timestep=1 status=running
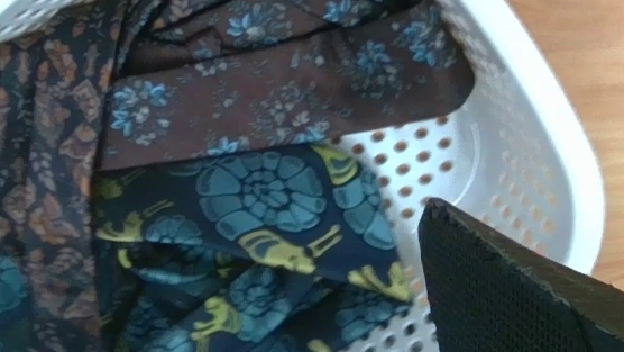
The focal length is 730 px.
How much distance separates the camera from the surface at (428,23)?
12.2 in.
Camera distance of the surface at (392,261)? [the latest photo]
13.6 in.
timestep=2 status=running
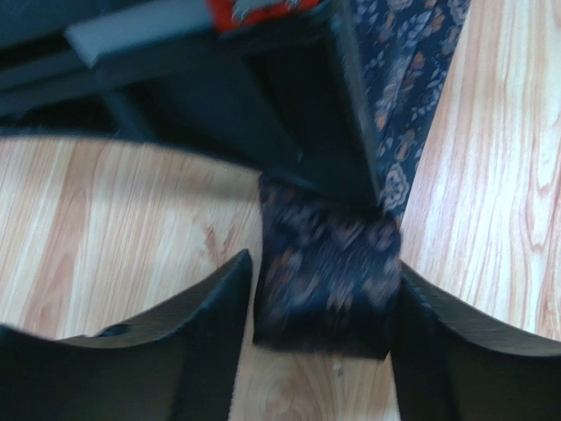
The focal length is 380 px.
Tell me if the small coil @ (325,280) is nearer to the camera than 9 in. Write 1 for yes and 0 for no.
1
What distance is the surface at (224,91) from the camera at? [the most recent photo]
4.0 in.
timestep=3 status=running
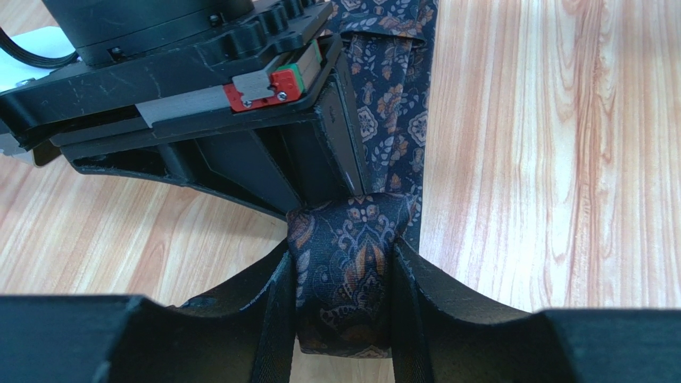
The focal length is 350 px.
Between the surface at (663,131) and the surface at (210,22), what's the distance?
8.7 in.
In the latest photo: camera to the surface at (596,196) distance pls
6.7 in.
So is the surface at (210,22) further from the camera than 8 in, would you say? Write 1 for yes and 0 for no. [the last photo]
0
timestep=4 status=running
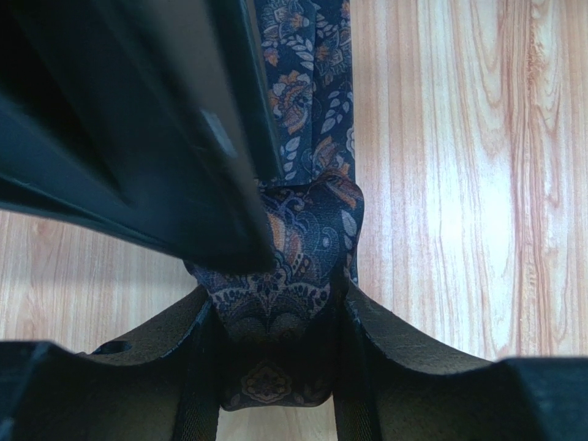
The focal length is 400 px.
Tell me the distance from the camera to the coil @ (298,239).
4.2 in.
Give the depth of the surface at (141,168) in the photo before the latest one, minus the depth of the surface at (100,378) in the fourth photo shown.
3.3 in.
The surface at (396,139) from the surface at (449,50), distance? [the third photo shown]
2.7 in.
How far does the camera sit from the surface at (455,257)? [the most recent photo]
6.1 in.
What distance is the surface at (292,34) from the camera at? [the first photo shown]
13.4 in.
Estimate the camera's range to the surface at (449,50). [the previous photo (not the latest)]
7.9 in.
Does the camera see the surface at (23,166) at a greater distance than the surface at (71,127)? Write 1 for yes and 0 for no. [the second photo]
1
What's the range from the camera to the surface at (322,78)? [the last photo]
6.1 in.
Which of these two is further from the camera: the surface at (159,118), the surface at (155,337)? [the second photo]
The surface at (159,118).
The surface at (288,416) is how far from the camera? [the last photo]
5.9 in.
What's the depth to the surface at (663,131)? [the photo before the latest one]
7.1 in.
